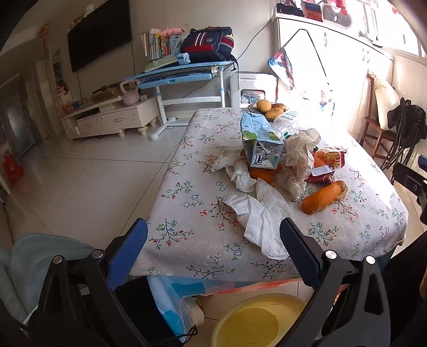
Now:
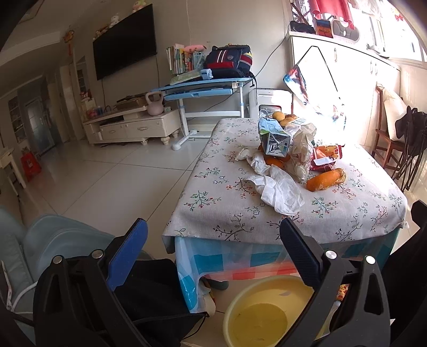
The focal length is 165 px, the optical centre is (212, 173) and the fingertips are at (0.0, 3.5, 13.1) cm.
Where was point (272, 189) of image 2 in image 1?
[259, 219]
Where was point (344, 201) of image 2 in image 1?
[345, 226]
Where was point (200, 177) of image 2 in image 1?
[168, 197]
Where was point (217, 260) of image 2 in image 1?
[197, 287]
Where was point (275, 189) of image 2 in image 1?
[263, 219]
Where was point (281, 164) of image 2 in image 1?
[270, 175]
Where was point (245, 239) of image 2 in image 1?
[226, 278]
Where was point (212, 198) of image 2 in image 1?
[182, 232]
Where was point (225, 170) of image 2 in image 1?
[200, 186]
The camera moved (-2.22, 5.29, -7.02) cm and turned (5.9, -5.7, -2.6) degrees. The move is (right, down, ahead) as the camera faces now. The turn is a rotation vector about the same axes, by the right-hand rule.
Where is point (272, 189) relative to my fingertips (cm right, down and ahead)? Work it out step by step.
Match in image 1: (259, 219)
Lens distortion: small
Corrected for the turn = (259, 219) rotated by (-5.9, 5.7, 2.6) degrees = (277, 243)
Shift in y = 243 - 189 = 54 px
Pixels from centre = 243 - 173 = 70 px
Depth = (focal length * move down - pixels from centre * move ahead) / shift = (165 * 5.29 - 70 * (-7.02)) / 54 = (872.85 - (-491.4)) / 54 = 1364.25 / 54 = 25.3 cm
Right of the camera ~ 9.6 cm
Down from the camera ~ 2.6 cm
Offset = (right, down, depth) - fingertips = (9.6, 2.6, 25.3) - (0.0, 3.5, 13.1) = (9.6, -0.9, 12.2) cm
Would closing now pinch that exact spot? no
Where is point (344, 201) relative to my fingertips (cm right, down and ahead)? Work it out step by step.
Match in image 1: (345, 226)
Lens distortion: too large to triangulate
Depth by eye ~ 21.1 cm
Right of the camera ~ 22.5 cm
Down from the camera ~ 4.8 cm
Offset = (right, down, depth) - fingertips = (22.5, 4.8, 21.1) - (0.0, 3.5, 13.1) = (22.5, 1.3, 8.0) cm
Would closing now pinch that exact spot? no
